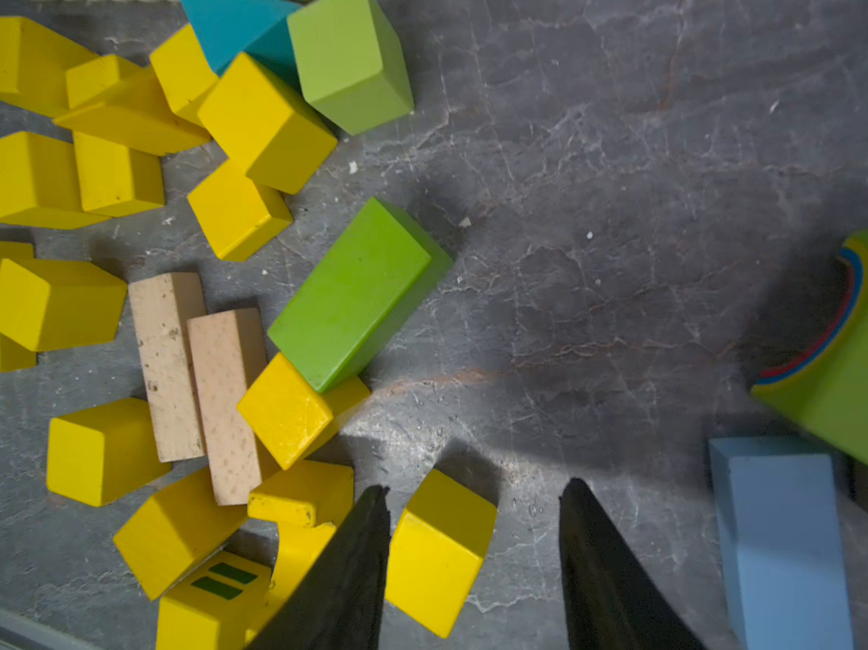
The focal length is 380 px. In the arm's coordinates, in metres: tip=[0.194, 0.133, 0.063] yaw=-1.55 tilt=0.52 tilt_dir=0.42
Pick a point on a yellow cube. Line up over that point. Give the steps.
Yellow cube: pixel (442, 534)
Where the gripper would land: (502, 438)
Error right in the image ≈ -0.015 m
Error up in the image ≈ -0.021 m
Image right, in the arm's axes = (cos(yaw), sin(yaw)) = (cos(-1.55), sin(-1.55)) = (0.021, -1.000)
Image up, in the arm's axes = (-sin(yaw), cos(yaw)) = (1.000, 0.021)
Move = error right × image right + error up × image up = -0.015 × (0.021, -1.000) + (-0.021) × (1.000, 0.021) = (-0.021, 0.015) m
Goal = tip + move = (0.194, 0.133) + (-0.021, 0.015) = (0.173, 0.148) m
Length of the move = √((-0.021)² + 0.015²) = 0.026 m
Lined up to begin with (within 0.02 m)? 0.026 ≥ 0.02, so no
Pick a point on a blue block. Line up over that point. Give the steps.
Blue block: pixel (784, 573)
Where the gripper would land: (502, 438)
Error right in the image ≈ 0.088 m
Error up in the image ≈ -0.027 m
Image right, in the arm's axes = (cos(yaw), sin(yaw)) = (cos(-1.55), sin(-1.55)) = (0.021, -1.000)
Image up, in the arm's axes = (-sin(yaw), cos(yaw)) = (1.000, 0.021)
Move = error right × image right + error up × image up = 0.088 × (0.021, -1.000) + (-0.027) × (1.000, 0.021) = (-0.025, -0.089) m
Goal = tip + move = (0.194, 0.133) + (-0.025, -0.089) = (0.169, 0.044) m
Length of the move = √((-0.025)² + (-0.089)²) = 0.092 m
Lined up to begin with (within 0.02 m)? 0.092 ≥ 0.02, so no
